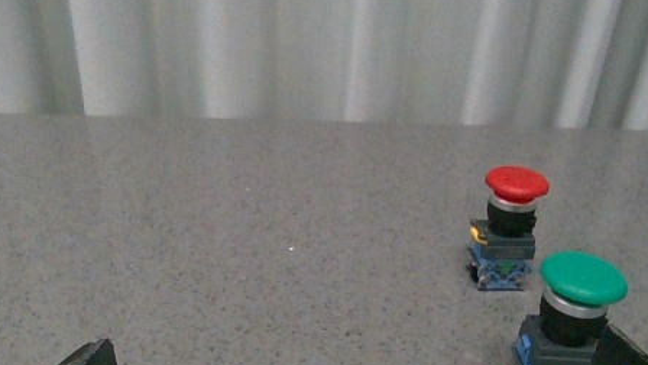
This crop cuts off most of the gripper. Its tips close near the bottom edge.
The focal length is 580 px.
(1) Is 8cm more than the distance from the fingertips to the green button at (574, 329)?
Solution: no
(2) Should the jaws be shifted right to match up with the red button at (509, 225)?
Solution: yes
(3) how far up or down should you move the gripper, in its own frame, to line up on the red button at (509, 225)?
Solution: down 10.2cm
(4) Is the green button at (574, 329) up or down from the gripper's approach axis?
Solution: down
